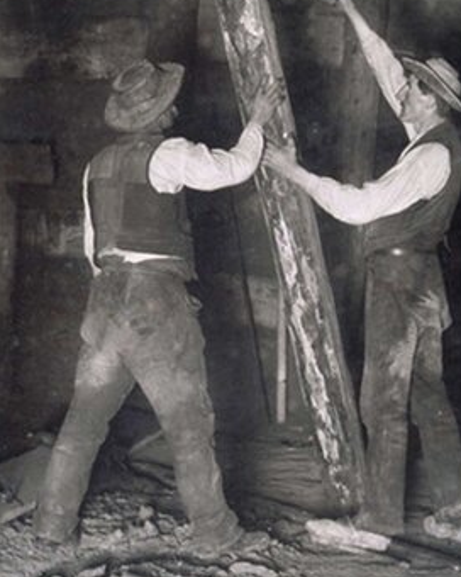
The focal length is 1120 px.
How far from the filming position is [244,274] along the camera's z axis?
7.13 m

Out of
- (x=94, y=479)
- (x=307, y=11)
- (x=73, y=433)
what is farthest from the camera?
(x=307, y=11)

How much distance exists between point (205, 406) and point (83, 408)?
53 centimetres

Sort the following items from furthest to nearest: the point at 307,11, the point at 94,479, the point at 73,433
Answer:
the point at 307,11 → the point at 94,479 → the point at 73,433

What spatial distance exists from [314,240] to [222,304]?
6.64ft

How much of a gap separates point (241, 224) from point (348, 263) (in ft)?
2.34

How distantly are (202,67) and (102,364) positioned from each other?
8.88 feet

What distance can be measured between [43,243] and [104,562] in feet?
9.23

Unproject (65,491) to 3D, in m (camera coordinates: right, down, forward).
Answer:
(-0.72, 0.88, 4.93)

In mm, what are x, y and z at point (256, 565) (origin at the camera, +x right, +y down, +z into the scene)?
(103, 1158, 4851)

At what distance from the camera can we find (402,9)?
7.03 meters

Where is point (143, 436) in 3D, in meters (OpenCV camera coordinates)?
(-0.52, 0.87, 6.67)

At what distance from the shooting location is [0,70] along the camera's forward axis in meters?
6.99

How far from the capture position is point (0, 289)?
7005mm

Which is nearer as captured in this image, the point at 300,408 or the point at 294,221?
the point at 294,221

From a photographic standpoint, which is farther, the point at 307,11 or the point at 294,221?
the point at 307,11

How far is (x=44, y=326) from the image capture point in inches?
284

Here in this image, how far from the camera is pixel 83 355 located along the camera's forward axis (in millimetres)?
4930

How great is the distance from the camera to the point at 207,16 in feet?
22.6

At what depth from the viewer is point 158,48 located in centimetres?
667

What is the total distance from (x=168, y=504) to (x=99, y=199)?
63.6 inches

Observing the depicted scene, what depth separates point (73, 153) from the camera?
703 cm

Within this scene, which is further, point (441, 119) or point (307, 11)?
point (307, 11)
